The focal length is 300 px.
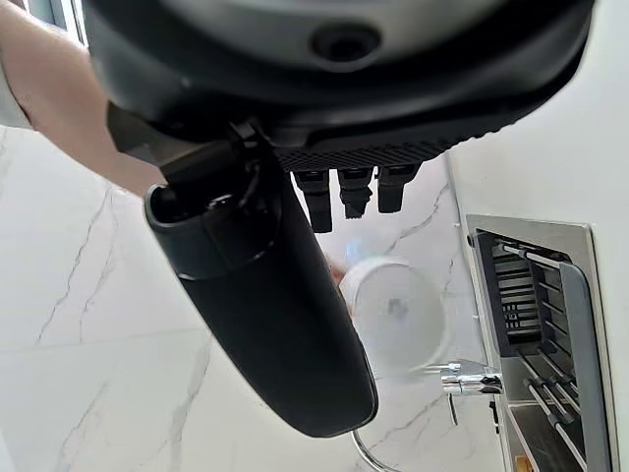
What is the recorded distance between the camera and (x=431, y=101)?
58 mm

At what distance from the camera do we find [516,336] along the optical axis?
47.1cm

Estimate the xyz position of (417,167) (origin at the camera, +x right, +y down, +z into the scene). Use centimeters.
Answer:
(3.8, -2.9, 10.8)

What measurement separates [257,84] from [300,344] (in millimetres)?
61

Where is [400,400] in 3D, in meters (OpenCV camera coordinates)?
(0.217, 0.384, 0.739)

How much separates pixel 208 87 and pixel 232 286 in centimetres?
4.1

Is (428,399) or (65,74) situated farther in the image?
(428,399)

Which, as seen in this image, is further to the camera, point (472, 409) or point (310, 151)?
point (472, 409)

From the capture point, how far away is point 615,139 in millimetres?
198

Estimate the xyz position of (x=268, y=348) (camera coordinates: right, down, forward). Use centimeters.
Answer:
(-1.2, 2.7, 7.8)

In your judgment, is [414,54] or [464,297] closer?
[414,54]

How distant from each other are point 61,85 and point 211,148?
275 mm

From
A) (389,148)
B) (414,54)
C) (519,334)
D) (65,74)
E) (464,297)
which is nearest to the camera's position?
(414,54)

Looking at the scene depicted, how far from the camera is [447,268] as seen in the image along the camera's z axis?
2.204ft

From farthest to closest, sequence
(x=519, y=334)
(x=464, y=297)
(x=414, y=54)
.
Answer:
1. (x=464, y=297)
2. (x=519, y=334)
3. (x=414, y=54)

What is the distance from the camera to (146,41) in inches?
2.00

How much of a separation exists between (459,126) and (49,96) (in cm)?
32.1

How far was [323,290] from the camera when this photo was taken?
7.8cm

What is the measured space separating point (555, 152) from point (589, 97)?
0.083 m

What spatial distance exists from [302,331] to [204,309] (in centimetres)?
2.5

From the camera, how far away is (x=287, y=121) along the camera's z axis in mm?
61

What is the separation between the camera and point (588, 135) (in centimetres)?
23.2

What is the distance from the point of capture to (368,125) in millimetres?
63
